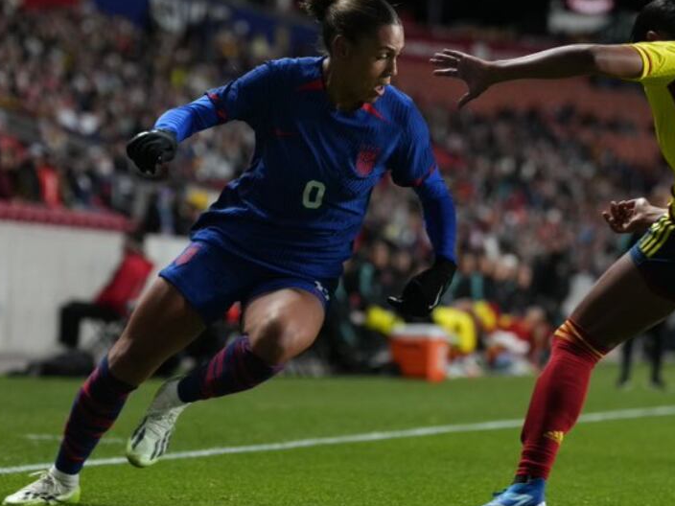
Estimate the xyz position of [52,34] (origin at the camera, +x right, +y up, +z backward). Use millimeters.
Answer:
(-4835, 3714, -56065)

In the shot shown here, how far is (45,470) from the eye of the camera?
1375cm

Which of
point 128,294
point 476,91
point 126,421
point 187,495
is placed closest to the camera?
point 476,91

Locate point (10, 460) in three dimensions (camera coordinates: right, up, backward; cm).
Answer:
(-158, -100, -1596)

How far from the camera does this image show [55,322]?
40963 millimetres

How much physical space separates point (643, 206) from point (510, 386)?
2214 cm

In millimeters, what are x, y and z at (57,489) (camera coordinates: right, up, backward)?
(-1024, -863, -12081)

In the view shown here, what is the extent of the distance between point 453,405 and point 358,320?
10206mm

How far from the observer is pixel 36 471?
14977 mm

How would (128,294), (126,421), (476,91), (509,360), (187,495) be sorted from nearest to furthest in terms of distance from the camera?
(476,91)
(187,495)
(126,421)
(128,294)
(509,360)

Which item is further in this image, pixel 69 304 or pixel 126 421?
pixel 69 304

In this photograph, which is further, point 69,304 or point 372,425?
point 69,304

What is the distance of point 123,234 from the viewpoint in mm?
42199

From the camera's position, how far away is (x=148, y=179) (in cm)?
4773

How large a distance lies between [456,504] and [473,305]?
91.9ft

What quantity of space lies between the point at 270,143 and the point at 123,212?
36135mm

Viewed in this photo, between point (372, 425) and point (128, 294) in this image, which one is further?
point (128, 294)

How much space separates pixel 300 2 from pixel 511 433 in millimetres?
10135

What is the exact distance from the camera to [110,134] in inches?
2042

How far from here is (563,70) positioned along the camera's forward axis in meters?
10.2

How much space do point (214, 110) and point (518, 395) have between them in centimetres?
2018

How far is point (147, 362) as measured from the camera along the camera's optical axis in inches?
454

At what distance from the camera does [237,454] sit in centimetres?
1743
